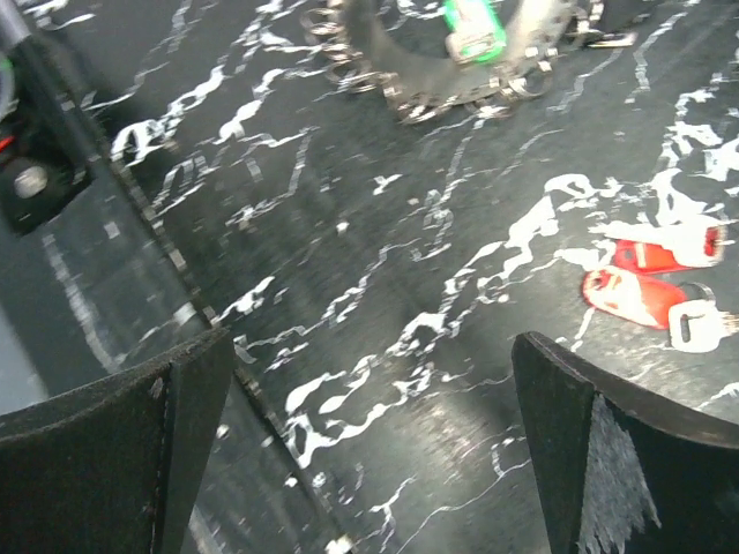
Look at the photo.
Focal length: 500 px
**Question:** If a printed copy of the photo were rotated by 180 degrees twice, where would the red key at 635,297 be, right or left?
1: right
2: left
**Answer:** 1

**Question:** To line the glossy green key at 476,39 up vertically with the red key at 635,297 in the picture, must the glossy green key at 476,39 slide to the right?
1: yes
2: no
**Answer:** 1

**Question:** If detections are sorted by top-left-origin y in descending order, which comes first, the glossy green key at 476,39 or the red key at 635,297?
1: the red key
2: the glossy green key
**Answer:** 1

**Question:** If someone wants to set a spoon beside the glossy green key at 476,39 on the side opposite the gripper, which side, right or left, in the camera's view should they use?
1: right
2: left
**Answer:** 1

